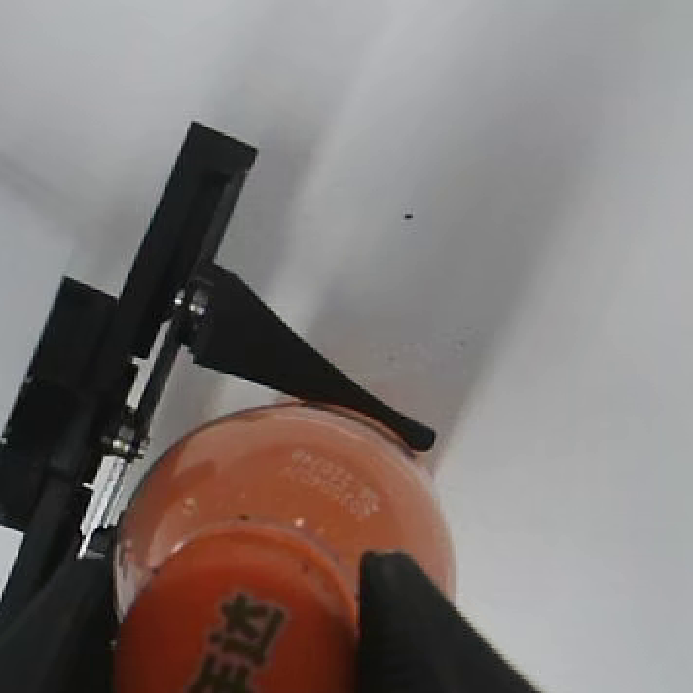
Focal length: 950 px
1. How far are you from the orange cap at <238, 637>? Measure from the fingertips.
0.5 inches, roughly.
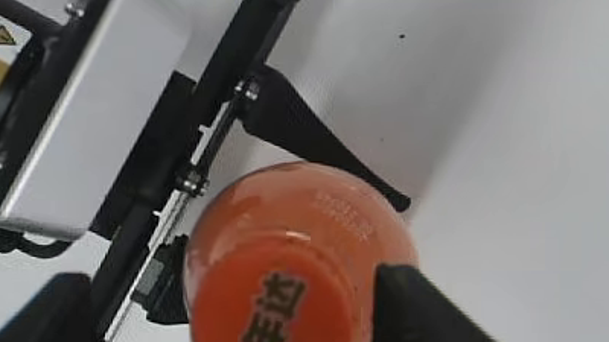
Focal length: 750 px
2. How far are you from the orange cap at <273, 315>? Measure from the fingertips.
0.5 inches, roughly.
